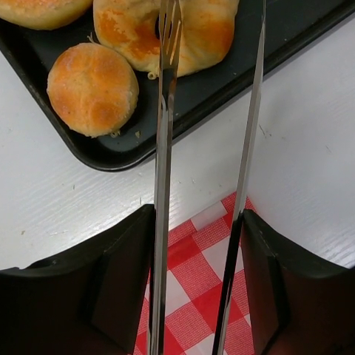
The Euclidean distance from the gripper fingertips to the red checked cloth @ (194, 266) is 92 mm.
